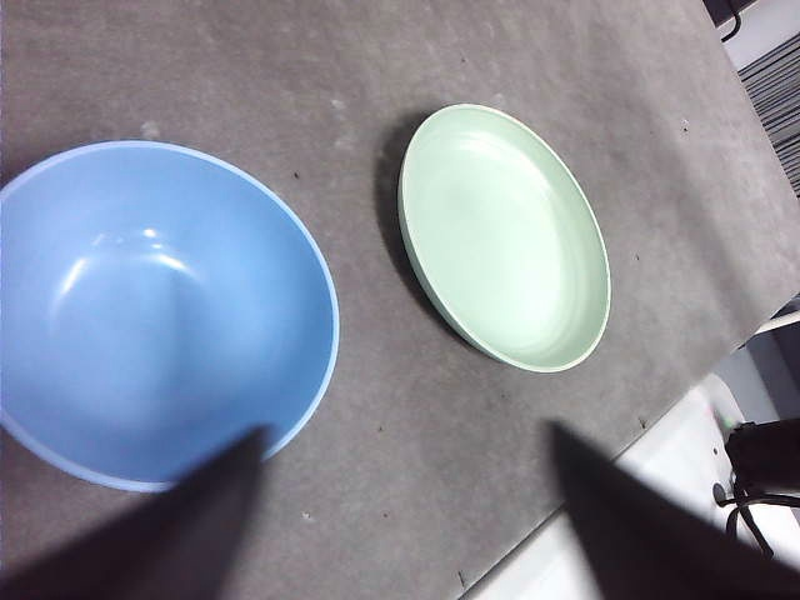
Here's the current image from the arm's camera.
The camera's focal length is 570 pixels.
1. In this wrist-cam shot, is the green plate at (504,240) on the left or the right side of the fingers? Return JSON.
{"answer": "right"}
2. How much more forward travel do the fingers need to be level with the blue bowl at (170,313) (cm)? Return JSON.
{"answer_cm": 14.1}
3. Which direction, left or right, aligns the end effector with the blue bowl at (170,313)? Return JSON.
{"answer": "left"}
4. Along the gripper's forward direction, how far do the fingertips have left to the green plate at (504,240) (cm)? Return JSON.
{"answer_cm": 30.0}
